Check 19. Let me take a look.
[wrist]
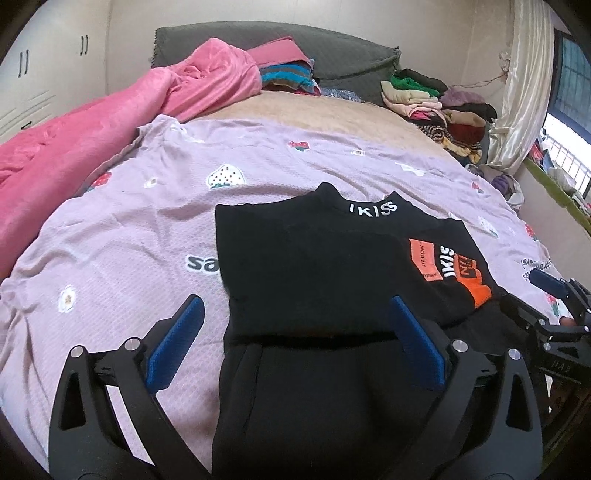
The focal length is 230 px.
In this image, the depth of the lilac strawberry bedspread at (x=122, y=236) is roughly 21.8 cm.
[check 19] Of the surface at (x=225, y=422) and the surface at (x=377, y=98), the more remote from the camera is the surface at (x=377, y=98).
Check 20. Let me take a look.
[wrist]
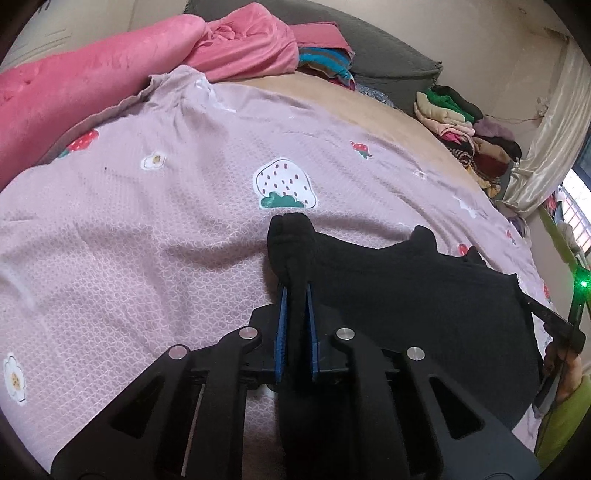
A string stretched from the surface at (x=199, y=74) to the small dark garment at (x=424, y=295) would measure 47.3 cm.
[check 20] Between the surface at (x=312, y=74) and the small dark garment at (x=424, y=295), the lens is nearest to the small dark garment at (x=424, y=295).
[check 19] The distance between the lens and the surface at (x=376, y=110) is 132.3 cm.
